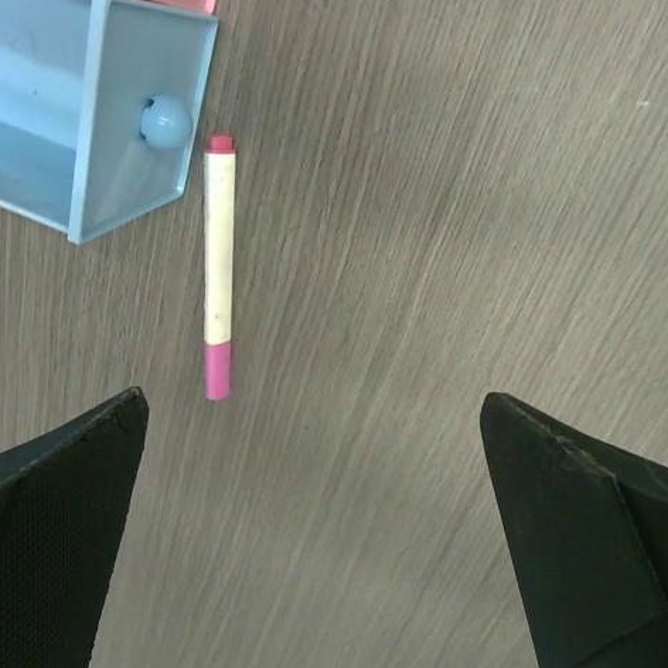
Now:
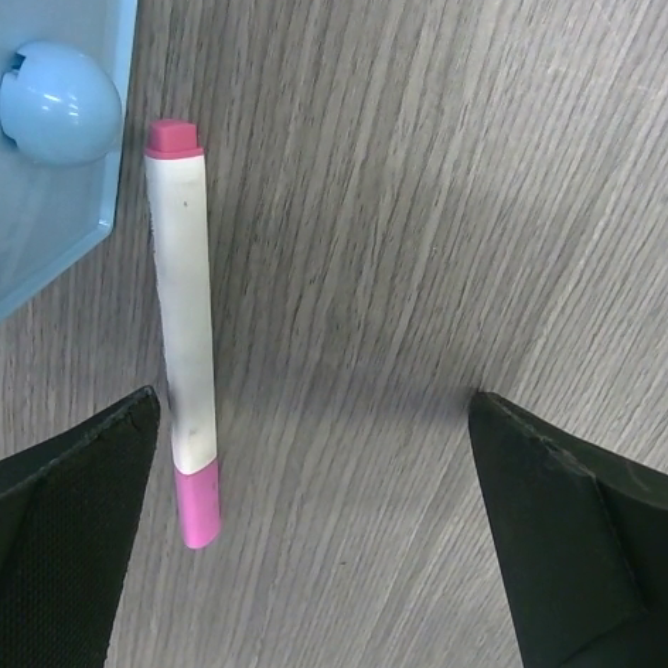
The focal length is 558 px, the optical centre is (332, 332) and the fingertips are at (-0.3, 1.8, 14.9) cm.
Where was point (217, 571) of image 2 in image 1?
[226, 430]
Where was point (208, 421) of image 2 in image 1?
[227, 311]
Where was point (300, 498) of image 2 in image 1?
[280, 375]
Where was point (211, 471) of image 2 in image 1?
[226, 349]
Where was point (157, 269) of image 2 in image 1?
[205, 216]
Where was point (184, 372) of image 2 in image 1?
[215, 271]
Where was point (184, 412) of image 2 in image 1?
[213, 299]
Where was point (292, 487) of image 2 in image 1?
[275, 366]
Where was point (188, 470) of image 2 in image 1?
[211, 341]
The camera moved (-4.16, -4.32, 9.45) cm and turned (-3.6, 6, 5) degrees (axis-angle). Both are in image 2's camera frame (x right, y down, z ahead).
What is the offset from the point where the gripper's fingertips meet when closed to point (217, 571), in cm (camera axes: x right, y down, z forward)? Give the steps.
In image 1: (226, 430)
Lens distortion: small
Corrected for the turn = (226, 430) rotated by (3.6, -6, -5) degrees = (173, 408)
Parallax in y = 408 − 571 = -163 px
Pixels from centre = 408 − 332 = 76 px
Depth = (focal length × move down − pixels from centre × move ahead) / parallax = (558 × (-4.32) − 76 × 9.45) / (-163) = (-2410.56 − 718.2) / (-163) = -3128.76 / (-163) = 19.2 cm
Right of the camera = (x − centre x) × depth / focal length = (217 − 332) × 19.2 / 558 = -4.0 cm
Down from the camera = (y − centre y) × depth / focal length = (571 − 332) × 19.2 / 558 = 8.2 cm
From the fingertips = (right, down, depth) − fingertips = (-4.0, 8.2, 19.2) − (-0.3, 1.8, 14.9) = (-3.7, 6.4, 4.3) cm
Would the fingertips close on that exact spot? no
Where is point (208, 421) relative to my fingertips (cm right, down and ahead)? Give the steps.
In image 1: (227, 311)
Lens distortion: small
Corrected for the turn = (227, 311) rotated by (3.6, -6, -5) degrees = (162, 287)
Parallax in y = 287 − 421 = -134 px
Pixels from centre = 287 − 332 = -45 px
Depth = (focal length × move down − pixels from centre × move ahead) / parallax = (558 × (-4.32) − (-45) × 9.45) / (-134) = (-2410.56 − (-425.25)) / (-134) = -1985.31 / (-134) = 14.8 cm
Right of the camera = (x − centre x) × depth / focal length = (208 − 332) × 14.8 / 558 = -3.3 cm
Down from the camera = (y − centre y) × depth / focal length = (421 − 332) × 14.8 / 558 = 2.4 cm
From the fingertips = (right, down, depth) − fingertips = (-3.3, 2.4, 14.8) − (-0.3, 1.8, 14.9) = (-3.0, 0.6, -0.1) cm
Would the fingertips close on that exact spot? maybe
